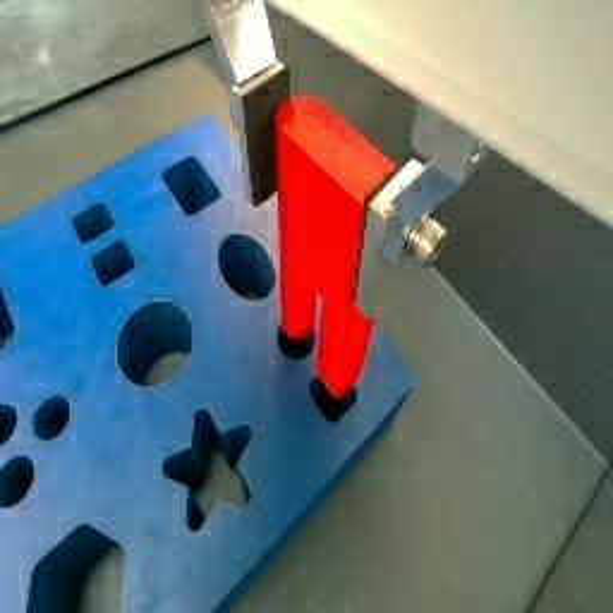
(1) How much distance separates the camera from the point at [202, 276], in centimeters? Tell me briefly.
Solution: Roughly 23.8cm from the viewpoint.
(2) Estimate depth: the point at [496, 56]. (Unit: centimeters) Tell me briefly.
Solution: Maybe 6.6cm.
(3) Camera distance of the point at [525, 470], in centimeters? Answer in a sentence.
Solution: It's about 24.7cm away.
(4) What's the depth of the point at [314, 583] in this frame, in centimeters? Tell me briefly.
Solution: Estimated at 21.3cm.
